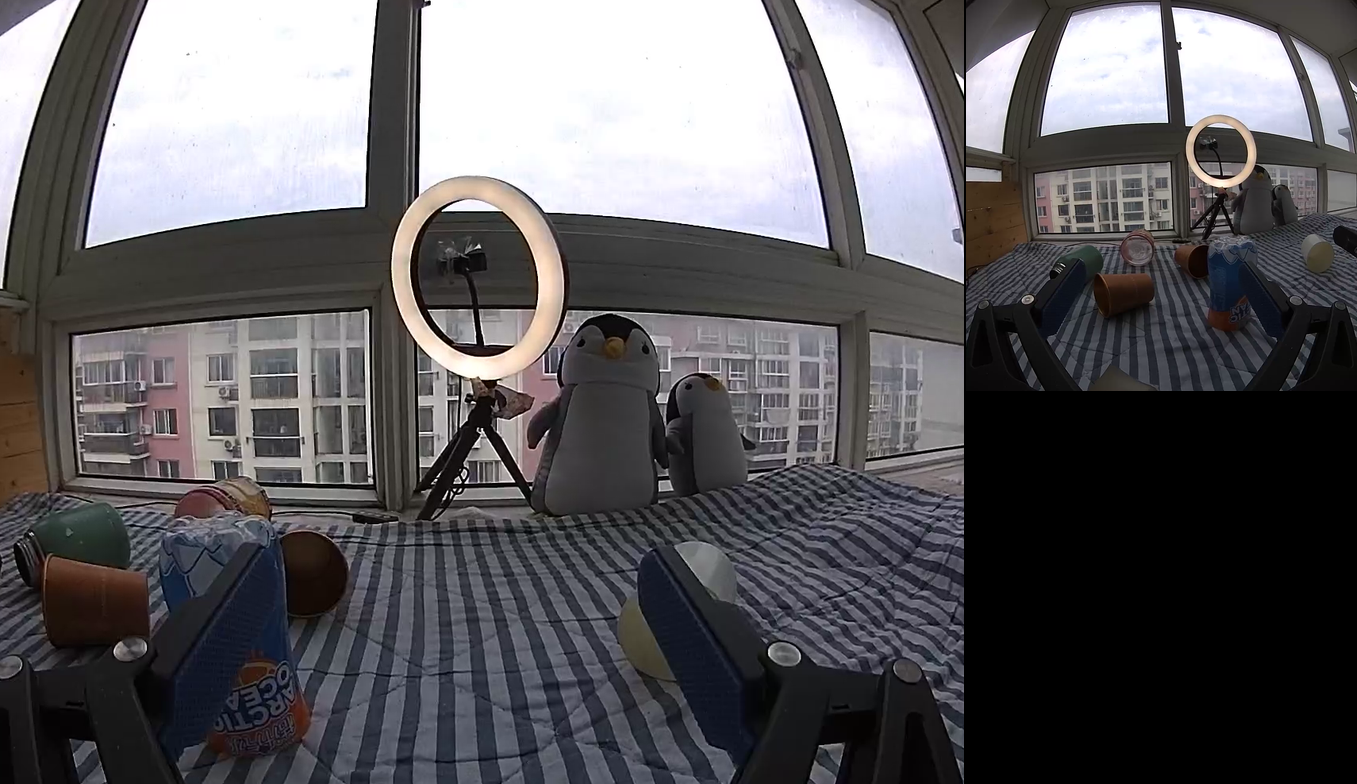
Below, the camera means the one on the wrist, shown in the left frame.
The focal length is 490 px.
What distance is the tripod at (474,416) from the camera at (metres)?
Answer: 0.662 m
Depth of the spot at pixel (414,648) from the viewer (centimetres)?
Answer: 32.2 cm
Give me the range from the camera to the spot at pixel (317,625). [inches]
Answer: 13.7 in
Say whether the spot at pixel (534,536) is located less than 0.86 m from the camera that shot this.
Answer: yep
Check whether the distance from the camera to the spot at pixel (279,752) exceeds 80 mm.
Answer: yep
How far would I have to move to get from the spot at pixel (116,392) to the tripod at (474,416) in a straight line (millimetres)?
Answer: 692 mm
